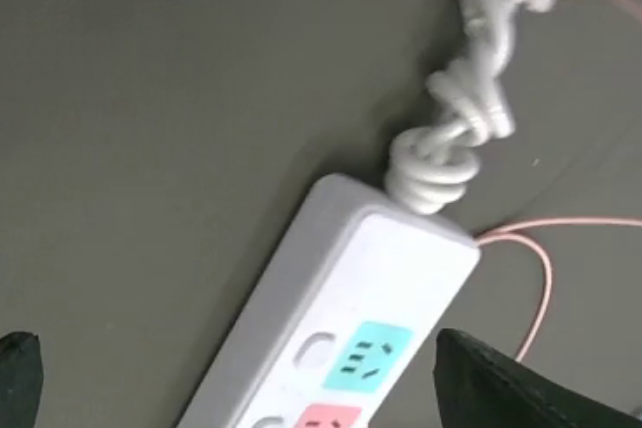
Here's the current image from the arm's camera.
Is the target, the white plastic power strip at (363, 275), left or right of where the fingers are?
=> From the hand's current position, the white plastic power strip at (363, 275) is to the right.
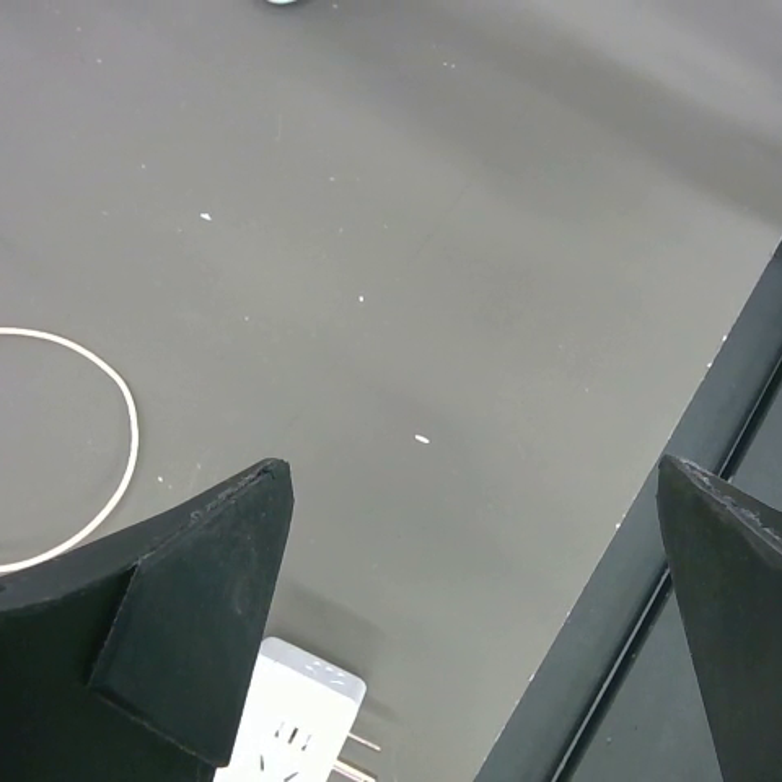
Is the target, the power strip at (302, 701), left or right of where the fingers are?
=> From the hand's current position, the power strip at (302, 701) is to the left.
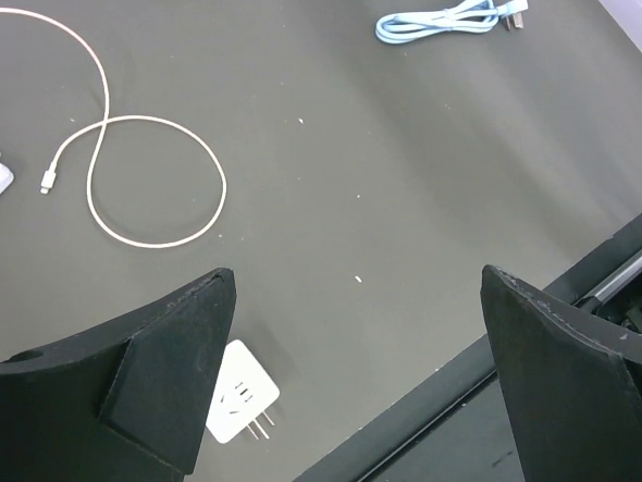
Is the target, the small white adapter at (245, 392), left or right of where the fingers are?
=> From the hand's current position, the small white adapter at (245, 392) is to the left.
